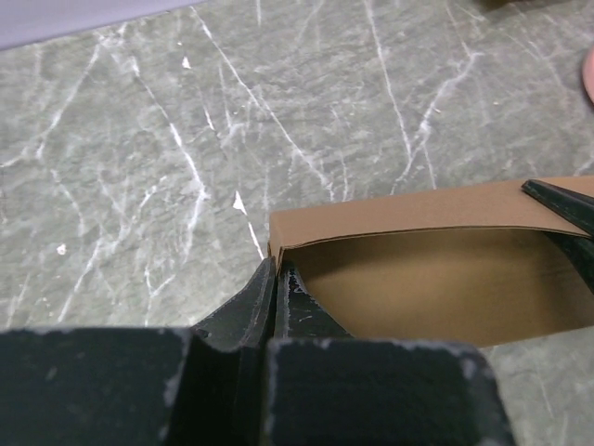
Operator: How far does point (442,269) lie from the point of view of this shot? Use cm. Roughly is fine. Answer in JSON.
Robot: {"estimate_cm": 17}
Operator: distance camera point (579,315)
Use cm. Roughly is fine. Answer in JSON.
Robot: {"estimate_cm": 17}
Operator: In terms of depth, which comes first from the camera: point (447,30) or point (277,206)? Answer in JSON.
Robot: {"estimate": "point (277,206)"}
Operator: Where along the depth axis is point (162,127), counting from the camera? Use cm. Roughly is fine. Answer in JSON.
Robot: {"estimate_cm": 40}
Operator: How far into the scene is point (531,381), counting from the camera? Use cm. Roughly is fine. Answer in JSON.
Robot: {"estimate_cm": 33}
